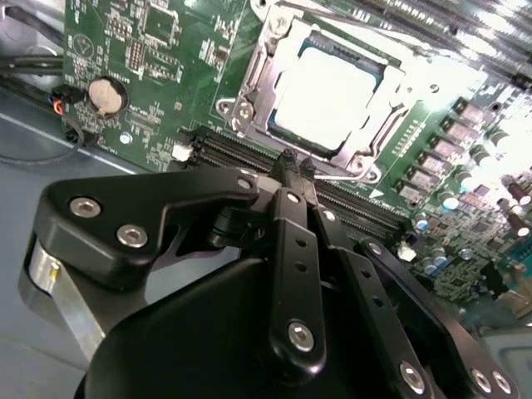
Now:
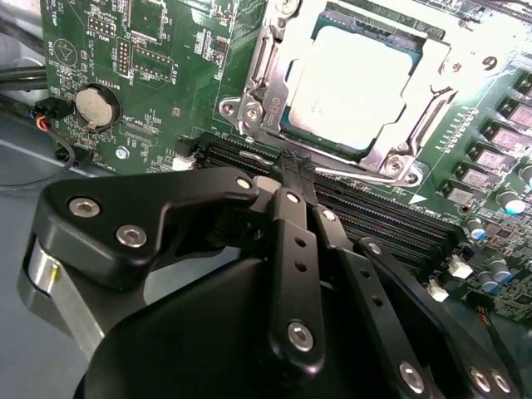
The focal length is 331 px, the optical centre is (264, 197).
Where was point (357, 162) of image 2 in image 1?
[329, 160]
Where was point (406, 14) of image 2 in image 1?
[373, 45]
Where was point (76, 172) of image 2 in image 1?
[82, 153]
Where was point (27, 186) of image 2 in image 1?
[41, 162]
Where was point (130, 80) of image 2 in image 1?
[139, 75]
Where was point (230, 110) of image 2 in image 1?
[225, 109]
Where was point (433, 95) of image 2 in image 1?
[391, 109]
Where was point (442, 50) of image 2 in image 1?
[399, 75]
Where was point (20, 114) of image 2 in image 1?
[29, 95]
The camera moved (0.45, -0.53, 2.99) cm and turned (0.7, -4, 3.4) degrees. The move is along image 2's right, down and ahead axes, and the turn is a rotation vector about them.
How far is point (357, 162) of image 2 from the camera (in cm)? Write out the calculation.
Match in image 1: (329, 160)
Lens distortion: small
With the camera's turn undone = (329, 160) rotated by (-0.7, 4, -3.4) degrees = (351, 159)
Parallax in x = 351 − 357 = -6 px, too small to triangulate
Estimated depth ≈ 15.5 cm
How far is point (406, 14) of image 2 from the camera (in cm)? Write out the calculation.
Match in image 1: (373, 45)
Lens distortion: small
With the camera's turn undone = (373, 45) rotated by (-0.7, 4, -3.4) degrees = (389, 39)
Parallax in y = 39 − 14 = 25 px
Pixels from centre = 39 − 197 = -158 px
Depth = (focal length × move down − pixels from centre × move ahead) ÷ parallax = (331 × (-0.53) − (-158) × 2.99) ÷ 25 = (-175.43 − (-472.42)) ÷ 25 = 296.99 ÷ 25 = 11.9 cm
